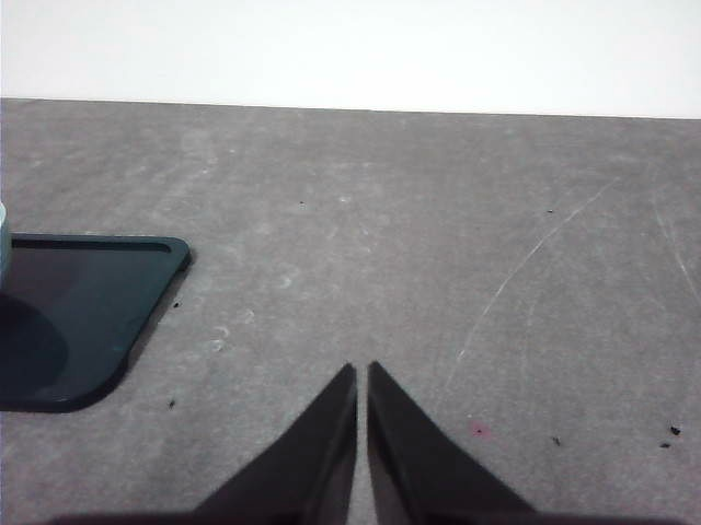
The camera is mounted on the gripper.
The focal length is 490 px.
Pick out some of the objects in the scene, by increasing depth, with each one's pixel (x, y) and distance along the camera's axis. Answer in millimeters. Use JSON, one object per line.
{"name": "light blue cup", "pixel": [4, 232], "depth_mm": 295}
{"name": "black plastic tray", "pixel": [73, 310], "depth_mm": 313}

